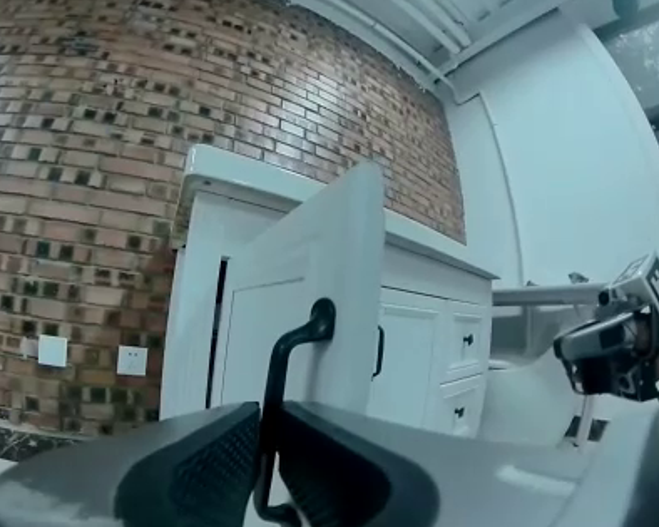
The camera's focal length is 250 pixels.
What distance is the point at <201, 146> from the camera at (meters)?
About 0.303 meters

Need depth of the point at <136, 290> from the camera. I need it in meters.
About 0.591 meters

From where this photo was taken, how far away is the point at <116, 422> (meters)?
About 0.495 meters

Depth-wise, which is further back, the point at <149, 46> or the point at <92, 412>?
The point at <149, 46>

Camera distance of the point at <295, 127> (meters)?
About 1.053 meters

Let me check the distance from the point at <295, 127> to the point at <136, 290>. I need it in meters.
About 0.932 meters

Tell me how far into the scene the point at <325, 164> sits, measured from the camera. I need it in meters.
About 1.139 meters

